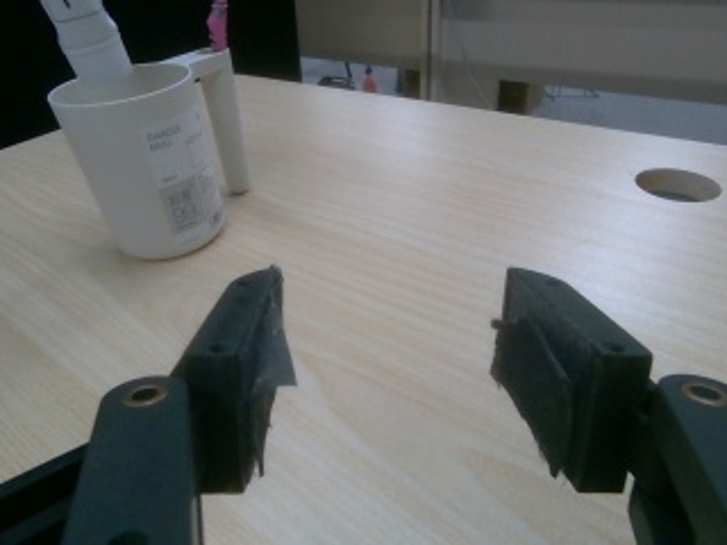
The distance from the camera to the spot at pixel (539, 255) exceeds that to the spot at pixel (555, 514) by 12 centimetres.
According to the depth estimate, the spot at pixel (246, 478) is 8 centimetres from the camera.
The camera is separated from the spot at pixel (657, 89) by 138 centimetres.
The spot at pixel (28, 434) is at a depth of 20 centimetres.
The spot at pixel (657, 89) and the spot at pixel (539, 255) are 140 centimetres apart.
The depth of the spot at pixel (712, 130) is 195 centimetres.
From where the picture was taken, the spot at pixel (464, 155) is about 39 centimetres away.
